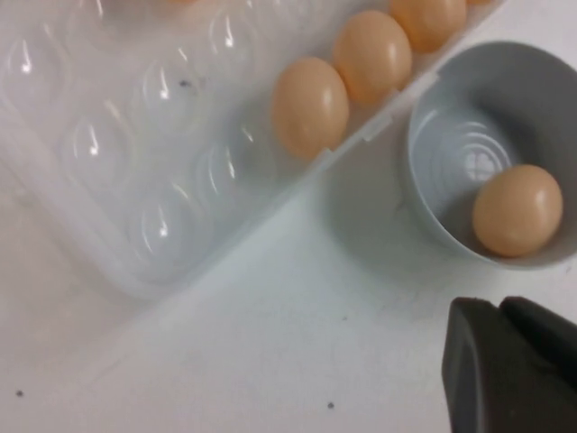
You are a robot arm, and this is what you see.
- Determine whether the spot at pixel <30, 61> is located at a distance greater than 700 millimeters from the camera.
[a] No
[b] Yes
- a
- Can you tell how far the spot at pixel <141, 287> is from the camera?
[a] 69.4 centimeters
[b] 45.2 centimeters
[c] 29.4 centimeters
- c
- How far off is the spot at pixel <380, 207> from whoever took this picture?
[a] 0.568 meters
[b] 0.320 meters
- b
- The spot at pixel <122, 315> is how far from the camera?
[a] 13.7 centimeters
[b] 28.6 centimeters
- b
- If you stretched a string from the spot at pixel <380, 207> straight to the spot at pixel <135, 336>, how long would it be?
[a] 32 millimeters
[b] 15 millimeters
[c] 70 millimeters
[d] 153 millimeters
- d
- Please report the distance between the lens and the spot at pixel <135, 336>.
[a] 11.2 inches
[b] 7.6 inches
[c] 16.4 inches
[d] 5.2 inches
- a
